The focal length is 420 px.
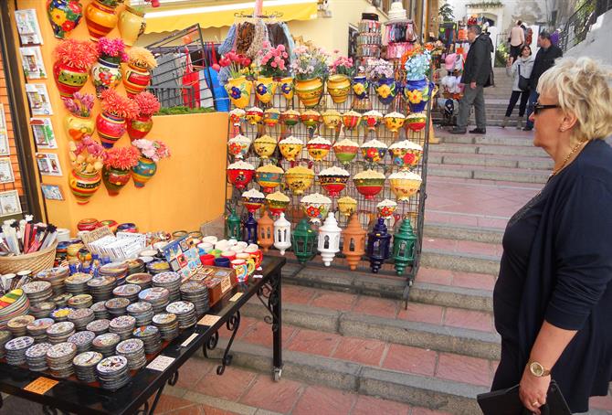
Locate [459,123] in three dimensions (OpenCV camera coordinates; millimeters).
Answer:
(2672, -1451, 7363)

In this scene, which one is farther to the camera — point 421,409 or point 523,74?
point 523,74

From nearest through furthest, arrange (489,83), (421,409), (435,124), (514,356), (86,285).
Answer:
(514,356)
(86,285)
(421,409)
(489,83)
(435,124)

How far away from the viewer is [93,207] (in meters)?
2.90

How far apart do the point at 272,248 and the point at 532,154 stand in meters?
4.62

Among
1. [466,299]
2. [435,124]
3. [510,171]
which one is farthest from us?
[435,124]

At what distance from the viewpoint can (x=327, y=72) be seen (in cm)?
321

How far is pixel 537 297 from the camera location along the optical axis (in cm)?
137

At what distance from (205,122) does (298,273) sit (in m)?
1.61

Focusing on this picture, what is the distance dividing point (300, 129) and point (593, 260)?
2.97m

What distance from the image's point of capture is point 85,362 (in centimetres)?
137

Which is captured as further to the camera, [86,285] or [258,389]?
[258,389]

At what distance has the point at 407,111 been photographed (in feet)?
10.6

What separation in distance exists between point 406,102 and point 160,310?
7.54 feet

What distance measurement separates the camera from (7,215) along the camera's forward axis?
8.52 feet

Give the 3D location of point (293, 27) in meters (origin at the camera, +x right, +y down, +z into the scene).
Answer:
(-0.22, -3.27, 7.72)

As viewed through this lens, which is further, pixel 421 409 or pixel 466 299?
pixel 466 299

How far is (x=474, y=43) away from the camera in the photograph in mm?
6906

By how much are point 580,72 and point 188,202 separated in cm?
315

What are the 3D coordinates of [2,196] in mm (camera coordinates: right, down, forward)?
(-1825, -69, 2549)

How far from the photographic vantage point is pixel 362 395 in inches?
103

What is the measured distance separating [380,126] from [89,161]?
83.2 inches

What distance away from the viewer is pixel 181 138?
360 cm
